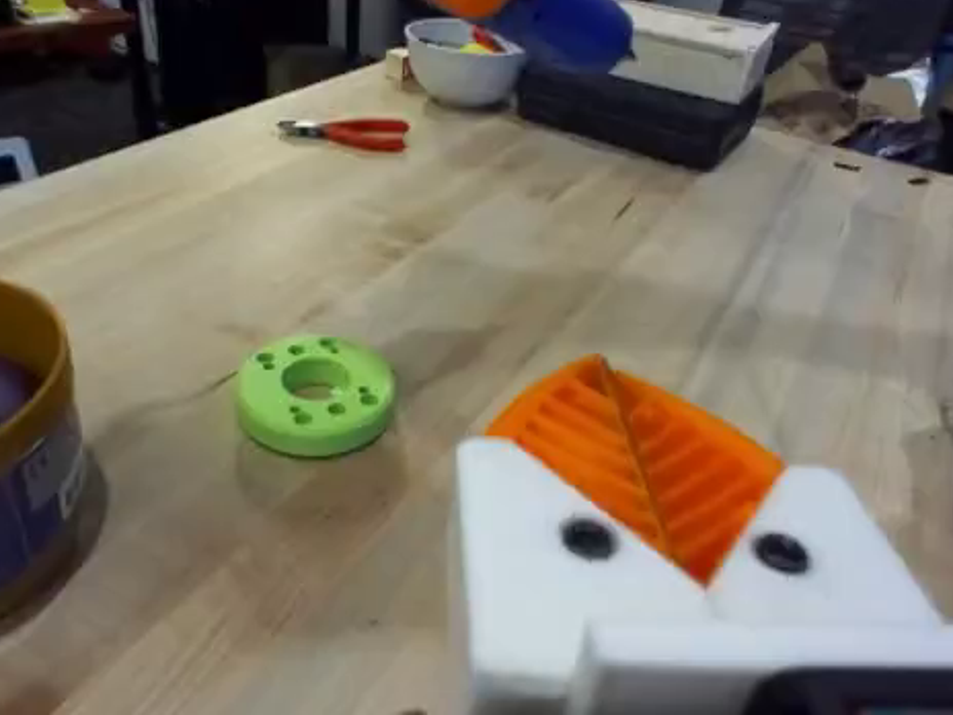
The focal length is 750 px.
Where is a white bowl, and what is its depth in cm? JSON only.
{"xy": [465, 79], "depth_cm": 81.9}
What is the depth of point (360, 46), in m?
2.523
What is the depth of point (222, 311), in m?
0.496
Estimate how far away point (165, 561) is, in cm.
33.5
